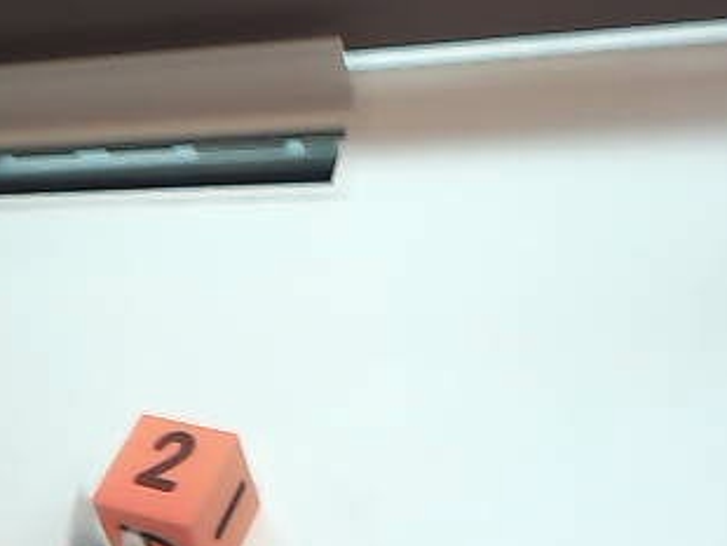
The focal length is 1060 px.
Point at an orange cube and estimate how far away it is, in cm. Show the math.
Pixel: (179, 500)
Opposite edges: (111, 465), (250, 532)
Apparent size = √((250 - 111)² + (532 - 465)²) = 154 px
True size ≈ 7.2 cm
Depth = focal length × true size / apparent size = 1060 × 7.2 / 154 = 49.6 cm
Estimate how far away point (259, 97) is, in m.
0.781
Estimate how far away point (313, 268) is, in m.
0.635
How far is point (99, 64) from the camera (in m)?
0.803
